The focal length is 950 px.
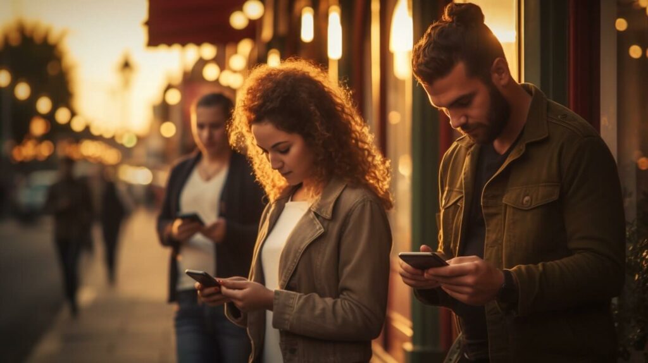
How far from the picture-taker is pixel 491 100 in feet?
9.18

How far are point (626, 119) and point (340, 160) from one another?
1211 mm

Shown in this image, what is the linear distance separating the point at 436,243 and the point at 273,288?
271 centimetres

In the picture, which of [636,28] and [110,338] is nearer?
[636,28]

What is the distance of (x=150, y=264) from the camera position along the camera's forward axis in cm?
2092

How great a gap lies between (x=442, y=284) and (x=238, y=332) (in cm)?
233

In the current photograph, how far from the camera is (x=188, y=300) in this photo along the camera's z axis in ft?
16.6

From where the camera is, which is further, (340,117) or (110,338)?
(110,338)

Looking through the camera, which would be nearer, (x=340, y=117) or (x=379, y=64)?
(x=340, y=117)

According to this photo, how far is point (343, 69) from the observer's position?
9.88 metres

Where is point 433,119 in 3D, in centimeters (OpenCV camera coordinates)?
(70, -40, 615)

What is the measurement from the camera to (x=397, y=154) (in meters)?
8.87

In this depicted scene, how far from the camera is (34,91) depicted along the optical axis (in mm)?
70125

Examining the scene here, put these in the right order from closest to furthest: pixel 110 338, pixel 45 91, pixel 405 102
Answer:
pixel 405 102, pixel 110 338, pixel 45 91

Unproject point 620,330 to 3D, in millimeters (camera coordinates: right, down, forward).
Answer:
(1143, 575, 3682)

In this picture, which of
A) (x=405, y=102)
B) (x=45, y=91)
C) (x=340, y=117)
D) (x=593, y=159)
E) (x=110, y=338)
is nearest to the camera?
(x=593, y=159)

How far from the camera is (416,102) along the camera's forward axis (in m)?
6.20

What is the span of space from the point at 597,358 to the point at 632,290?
0.99 metres

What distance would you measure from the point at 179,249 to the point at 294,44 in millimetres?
9339

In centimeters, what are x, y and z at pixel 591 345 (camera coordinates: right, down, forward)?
(75, 46, 268)

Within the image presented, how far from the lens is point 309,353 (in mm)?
3248

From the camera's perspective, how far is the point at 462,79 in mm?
2807

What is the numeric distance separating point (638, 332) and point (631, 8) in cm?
126
